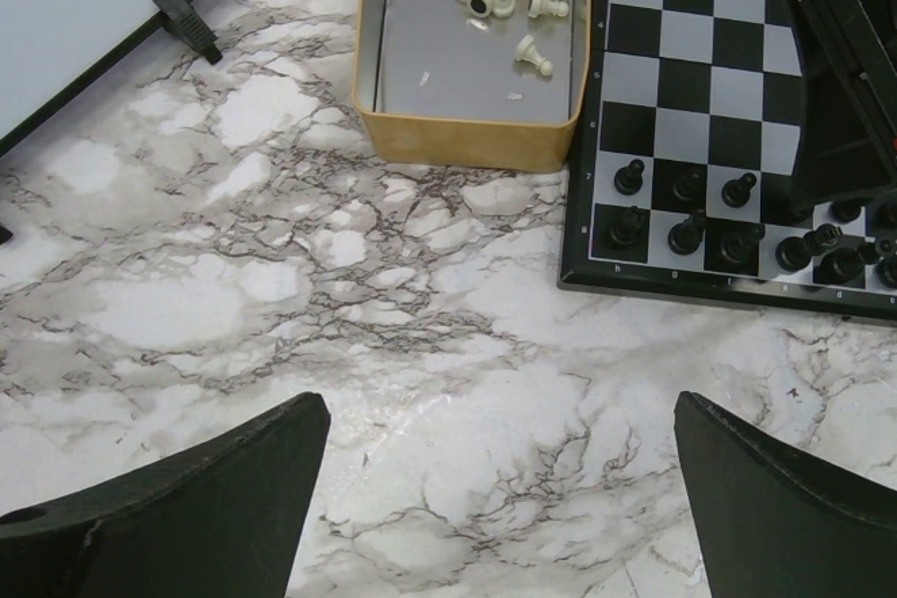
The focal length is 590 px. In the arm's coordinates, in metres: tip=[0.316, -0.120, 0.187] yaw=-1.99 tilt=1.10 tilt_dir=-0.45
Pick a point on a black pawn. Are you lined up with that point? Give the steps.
Black pawn: at (628, 179)
Where the gripper would land if lowered straight down: (491, 437)
Gap right in the picture: about 0.072 m
Gap up in the picture: about 0.137 m
Picture right, in the arm's axes = (cos(yaw), sin(yaw)) = (cos(-1.99), sin(-1.99)) = (-0.407, -0.913)
Picture up, in the arm's axes = (-sin(yaw), cos(yaw)) = (0.913, -0.407)
Move = gap right * picture right + gap up * picture up = 0.072 * (-0.407, -0.913) + 0.137 * (0.913, -0.407) = (0.096, -0.121) m
Target = tip + move = (0.316, -0.120) + (0.096, -0.121) = (0.412, -0.241) m
Distance to move = sqrt(0.096^2 + (-0.121)^2) = 0.154 m
Lined up (within 0.02 m)? 0.154 >= 0.02, so no
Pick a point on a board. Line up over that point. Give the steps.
Board: at (696, 88)
Where the gripper would land if lowered straight down: (491, 437)
Gap right in the picture: about 0.117 m
Gap up in the picture: about 0.200 m
Picture right, in the arm's axes = (cos(yaw), sin(yaw)) = (cos(-1.99), sin(-1.99)) = (-0.407, -0.913)
Picture up, in the arm's axes = (-sin(yaw), cos(yaw)) = (0.913, -0.407)
Move = gap right * picture right + gap up * picture up = 0.117 * (-0.407, -0.913) + 0.200 * (0.913, -0.407) = (0.135, -0.188) m
Target = tip + move = (0.316, -0.120) + (0.135, -0.188) = (0.451, -0.308) m
Distance to move = sqrt(0.135^2 + (-0.188)^2) = 0.231 m
Lined up to begin with (within 0.02 m)? 0.231 >= 0.02, so no
